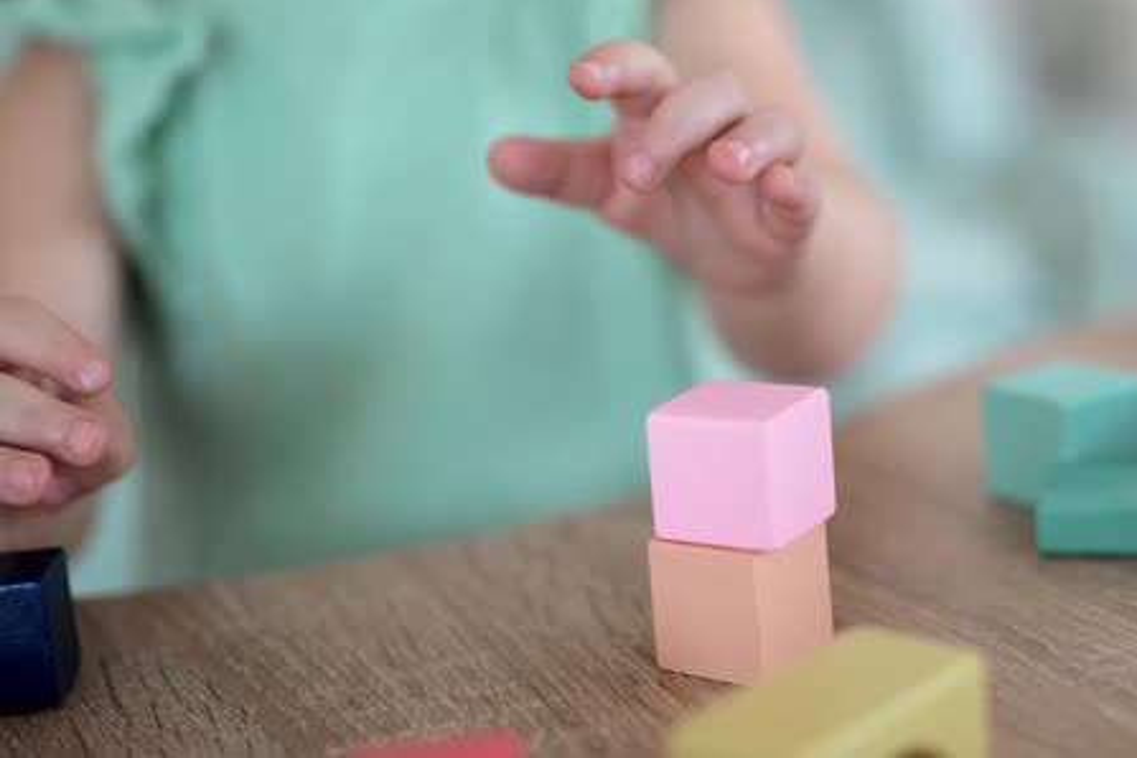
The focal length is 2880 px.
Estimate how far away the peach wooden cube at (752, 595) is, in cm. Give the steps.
Edges: (650, 602), (831, 602)
Physical size ≈ 4.0 cm
Size in the image = 831 - 650 = 181 px
Depth = focal length * physical size / size in the image = 2880 * 4.0 / 181 = 63.6 cm
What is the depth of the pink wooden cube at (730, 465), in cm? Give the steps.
Edges: (648, 465), (835, 465)
Physical size ≈ 4.1 cm
Size in the image = 835 - 648 = 187 px
Depth = focal length * physical size / size in the image = 2880 * 4.1 / 187 = 63.1 cm
